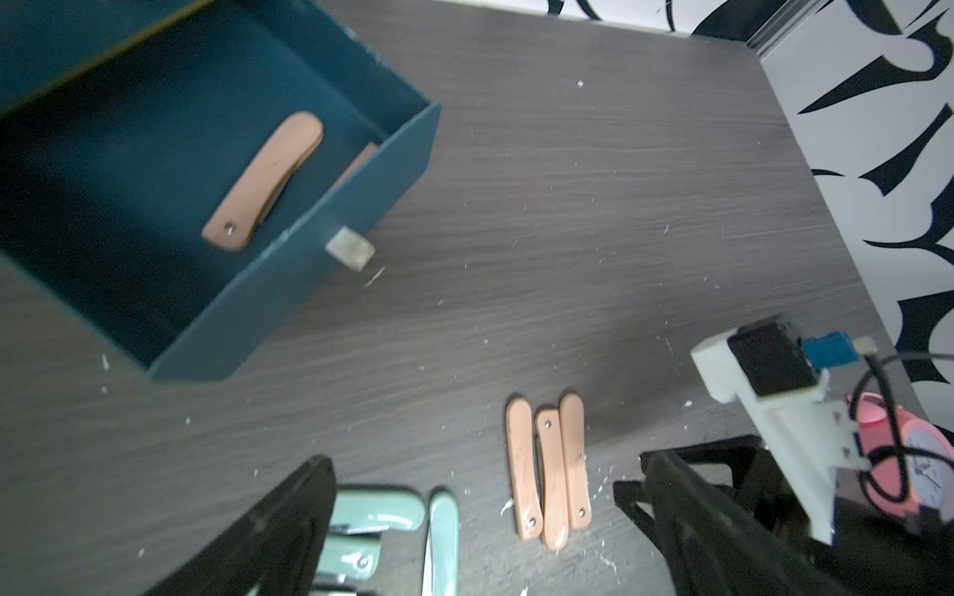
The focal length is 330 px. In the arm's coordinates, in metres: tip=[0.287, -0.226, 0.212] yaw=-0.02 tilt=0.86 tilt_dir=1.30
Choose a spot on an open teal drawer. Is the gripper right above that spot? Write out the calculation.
Open teal drawer: pixel (289, 278)
Where the gripper would land: (417, 440)
Error right in the picture ≈ -0.083 m
Error up in the picture ≈ 0.080 m
Picture right, in the arm's axes = (cos(yaw), sin(yaw)) = (cos(-0.02), sin(-0.02)) = (1.000, -0.020)
Picture up, in the arm's axes = (-sin(yaw), cos(yaw)) = (0.020, 1.000)
Move = error right × picture right + error up × picture up = -0.083 × (1.000, -0.020) + 0.080 × (0.020, 1.000) = (-0.081, 0.082) m
Goal = tip + move = (0.287, -0.226) + (-0.081, 0.082) = (0.206, -0.144) m
Length of the move = √((-0.081)² + 0.082²) = 0.115 m
Lined up (within 0.02 m)? 0.115 ≥ 0.02, so no
